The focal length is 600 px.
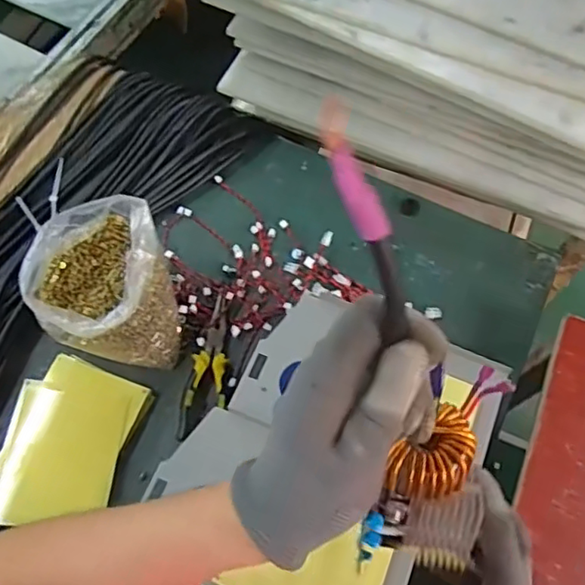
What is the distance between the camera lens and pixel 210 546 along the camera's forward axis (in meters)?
0.300

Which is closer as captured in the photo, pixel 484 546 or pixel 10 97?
pixel 484 546

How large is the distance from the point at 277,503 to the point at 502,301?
0.635 m

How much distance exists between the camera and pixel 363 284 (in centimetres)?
82.3

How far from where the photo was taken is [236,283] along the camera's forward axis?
0.811 meters

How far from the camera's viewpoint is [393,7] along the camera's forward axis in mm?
687

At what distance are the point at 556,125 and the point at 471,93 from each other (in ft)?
0.311

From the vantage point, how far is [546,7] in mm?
688

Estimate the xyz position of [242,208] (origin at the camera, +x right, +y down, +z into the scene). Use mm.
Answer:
(-72, -121, 861)

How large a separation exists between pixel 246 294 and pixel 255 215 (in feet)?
0.405

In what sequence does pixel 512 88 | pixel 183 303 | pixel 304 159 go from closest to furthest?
pixel 512 88
pixel 183 303
pixel 304 159

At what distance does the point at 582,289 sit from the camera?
1.746 meters

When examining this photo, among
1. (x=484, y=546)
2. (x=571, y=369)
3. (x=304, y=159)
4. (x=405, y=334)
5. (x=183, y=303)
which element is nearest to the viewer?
(x=405, y=334)

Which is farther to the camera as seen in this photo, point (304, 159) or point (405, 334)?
point (304, 159)

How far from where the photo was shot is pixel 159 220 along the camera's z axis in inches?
33.28

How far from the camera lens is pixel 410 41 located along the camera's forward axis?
666mm

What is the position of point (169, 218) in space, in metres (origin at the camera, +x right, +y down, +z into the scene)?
(-0.173, -0.105, 0.847)

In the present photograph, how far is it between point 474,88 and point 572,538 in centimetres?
48.8

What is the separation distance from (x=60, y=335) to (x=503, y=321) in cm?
56.2

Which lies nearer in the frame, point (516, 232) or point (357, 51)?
point (357, 51)

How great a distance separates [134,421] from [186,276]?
7.91 inches

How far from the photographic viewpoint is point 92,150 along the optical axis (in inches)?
34.78

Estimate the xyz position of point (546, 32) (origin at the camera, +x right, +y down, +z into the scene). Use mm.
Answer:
(285, -291, 672)
